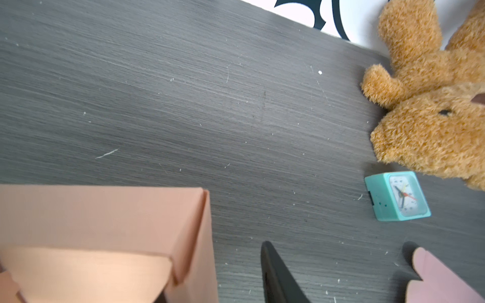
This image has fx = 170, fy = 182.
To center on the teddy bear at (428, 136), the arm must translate right.
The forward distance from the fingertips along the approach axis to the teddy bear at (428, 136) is 15.1 centimeters.
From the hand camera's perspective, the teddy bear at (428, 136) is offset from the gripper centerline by 0.3 centimeters up.
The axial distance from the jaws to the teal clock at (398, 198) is 11.3 centimeters.
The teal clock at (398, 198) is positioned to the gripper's right.
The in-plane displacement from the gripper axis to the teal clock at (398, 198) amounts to 22.6 centimeters right and 6.5 centimeters down.
